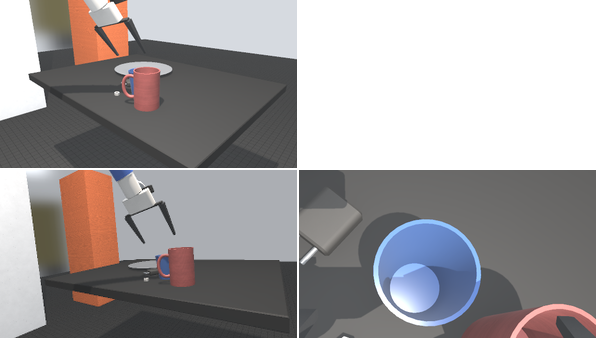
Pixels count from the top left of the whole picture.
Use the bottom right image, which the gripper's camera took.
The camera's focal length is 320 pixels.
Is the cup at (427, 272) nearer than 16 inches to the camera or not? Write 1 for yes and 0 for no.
1
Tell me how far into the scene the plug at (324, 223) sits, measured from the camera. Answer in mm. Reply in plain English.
The estimated depth of the plug at (324, 223) from the camera is 264 millimeters.
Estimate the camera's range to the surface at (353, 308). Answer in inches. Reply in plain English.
In camera coordinates, the surface at (353, 308) has a depth of 10.7 inches.
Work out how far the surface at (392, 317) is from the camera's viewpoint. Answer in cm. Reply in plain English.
The camera is separated from the surface at (392, 317) by 27.6 centimeters.
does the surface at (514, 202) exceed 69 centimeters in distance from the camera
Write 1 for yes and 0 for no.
0
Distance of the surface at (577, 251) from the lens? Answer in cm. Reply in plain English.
The distance from the camera to the surface at (577, 251) is 33.3 centimeters.
